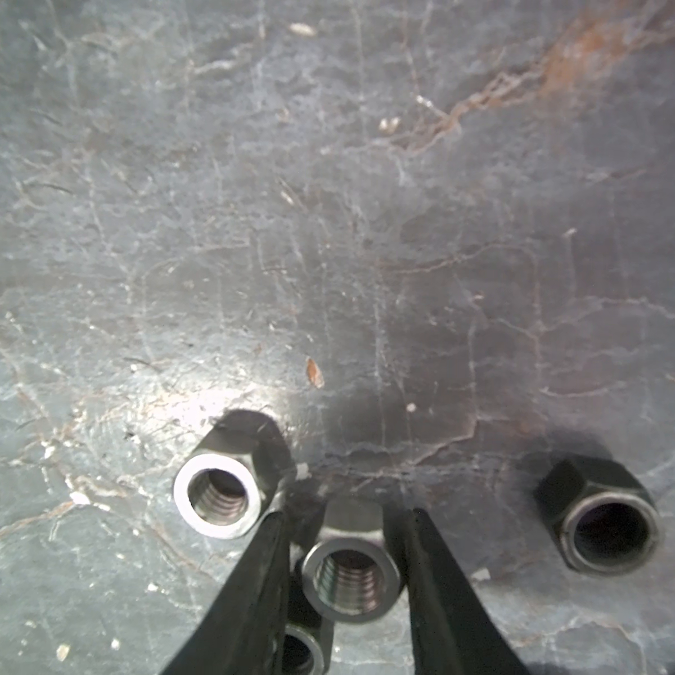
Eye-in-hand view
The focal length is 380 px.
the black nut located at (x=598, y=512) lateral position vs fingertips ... Right: 0.058 m.
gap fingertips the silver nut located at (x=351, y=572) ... 0.008 m.
